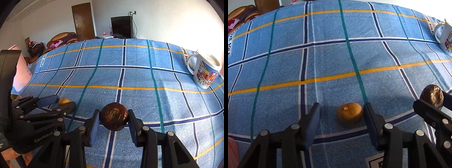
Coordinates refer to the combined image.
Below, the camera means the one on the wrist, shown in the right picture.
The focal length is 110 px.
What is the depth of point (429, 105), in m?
0.085
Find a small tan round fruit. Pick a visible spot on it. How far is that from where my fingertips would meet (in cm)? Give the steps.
Where the fingertips would meet: pixel (342, 106), depth ~ 13.1 cm
Small tan round fruit: pixel (349, 113), depth ~ 10.2 cm
Ahead = object depth - fingertip depth = 10.2 - 13.1 = -2.9 cm
Right of the fingertips ~ 0.7 cm
Down from the fingertips ~ 0.0 cm
Total distance = sqrt(ahead**2 + right**2 + down**2) = sqrt((-2.9)**2 + 0.7**2 + 0.0**2) = 3.0 cm
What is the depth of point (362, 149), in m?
0.095
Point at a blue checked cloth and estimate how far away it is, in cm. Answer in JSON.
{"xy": [327, 44], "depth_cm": 19.1}
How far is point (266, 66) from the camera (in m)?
0.162
